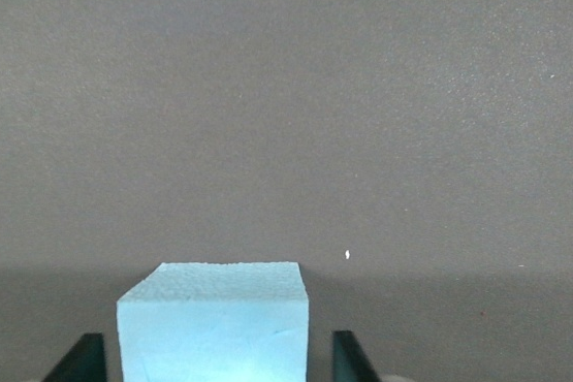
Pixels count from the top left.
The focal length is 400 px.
The blue block located at <214, 335> is the target. How far do I shift sideways and vertically to align? A rough figure will do. Left: 0 millimetres, then up: 22 millimetres
